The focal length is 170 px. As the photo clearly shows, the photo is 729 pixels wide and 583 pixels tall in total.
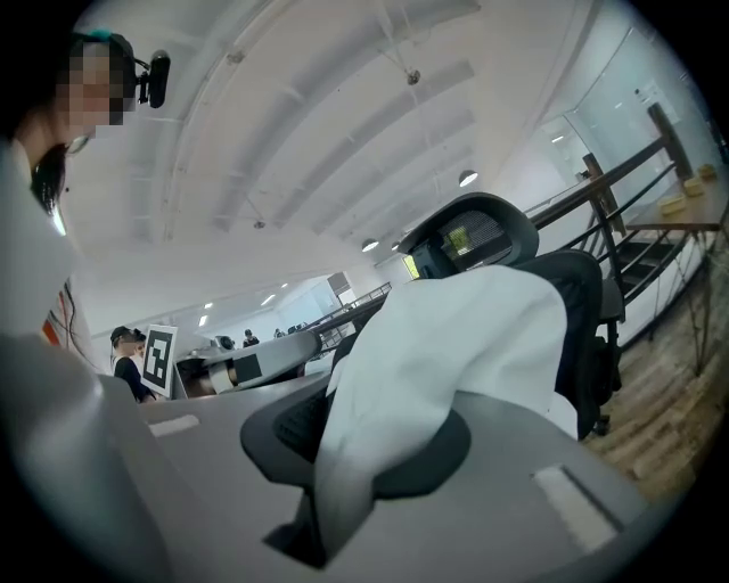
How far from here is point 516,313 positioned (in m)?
0.070

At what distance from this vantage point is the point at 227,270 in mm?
2796

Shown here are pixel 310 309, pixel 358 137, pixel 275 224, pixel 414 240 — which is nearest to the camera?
pixel 414 240

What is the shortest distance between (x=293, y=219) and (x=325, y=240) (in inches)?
59.65

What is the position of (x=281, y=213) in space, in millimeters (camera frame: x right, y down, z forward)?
(-1990, -1801, 3851)

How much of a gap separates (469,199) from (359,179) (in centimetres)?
452.6

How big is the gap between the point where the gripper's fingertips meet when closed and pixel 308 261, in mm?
4927

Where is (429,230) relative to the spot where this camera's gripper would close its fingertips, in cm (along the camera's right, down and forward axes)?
(14.1, -16.3, 21.3)

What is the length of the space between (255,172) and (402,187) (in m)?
4.086

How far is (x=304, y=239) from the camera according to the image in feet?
16.023

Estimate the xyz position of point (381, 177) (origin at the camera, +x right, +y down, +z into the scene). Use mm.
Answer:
(497, -2906, 4117)

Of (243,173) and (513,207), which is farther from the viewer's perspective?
(243,173)

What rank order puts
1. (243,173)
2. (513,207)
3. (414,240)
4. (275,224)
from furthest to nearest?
1. (275,224)
2. (243,173)
3. (414,240)
4. (513,207)

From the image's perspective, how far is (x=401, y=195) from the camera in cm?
505.8

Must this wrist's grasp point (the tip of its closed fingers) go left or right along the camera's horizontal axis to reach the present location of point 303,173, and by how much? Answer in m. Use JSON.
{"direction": "left", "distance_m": 1.183}

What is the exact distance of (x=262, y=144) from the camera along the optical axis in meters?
1.876

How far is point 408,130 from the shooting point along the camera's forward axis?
111.13 inches

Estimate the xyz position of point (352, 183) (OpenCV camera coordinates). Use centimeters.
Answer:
(-25.1, -262.3, 402.5)

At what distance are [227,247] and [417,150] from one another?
4931 mm

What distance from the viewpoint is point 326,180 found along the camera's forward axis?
10.918ft

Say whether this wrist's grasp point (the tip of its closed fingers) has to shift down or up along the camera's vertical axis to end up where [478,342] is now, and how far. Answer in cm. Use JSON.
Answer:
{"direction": "up", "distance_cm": 2.6}

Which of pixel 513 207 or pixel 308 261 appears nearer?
pixel 513 207

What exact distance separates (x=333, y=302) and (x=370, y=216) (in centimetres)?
339.7

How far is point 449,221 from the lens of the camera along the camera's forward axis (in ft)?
0.972

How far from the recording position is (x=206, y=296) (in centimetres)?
233.3

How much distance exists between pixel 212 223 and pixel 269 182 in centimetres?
140.1
